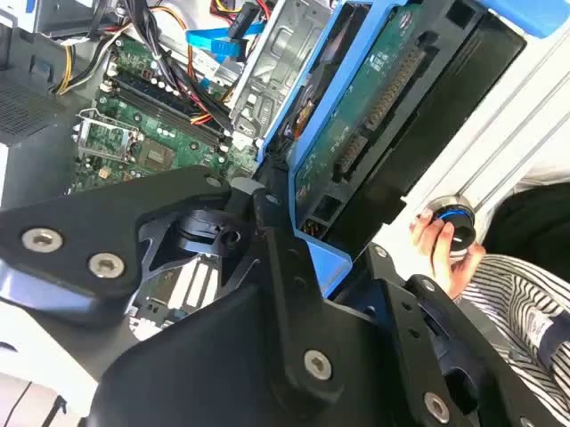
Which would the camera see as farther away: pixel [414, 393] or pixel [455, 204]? Checking pixel [414, 393] against pixel [455, 204], the farther from the camera turns out to be pixel [455, 204].
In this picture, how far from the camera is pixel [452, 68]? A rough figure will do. The range from the camera to pixel [452, 68] is 92mm.
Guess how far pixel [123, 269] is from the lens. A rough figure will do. Pixel [123, 269] lies at roughly 66mm from the camera.
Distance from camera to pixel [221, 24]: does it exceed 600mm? No
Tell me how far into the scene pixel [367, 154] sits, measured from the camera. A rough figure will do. From the lens, pixel [367, 154] is about 107mm away.
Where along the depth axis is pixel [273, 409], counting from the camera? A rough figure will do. The z-distance from the camera to pixel [273, 409] is 59mm.
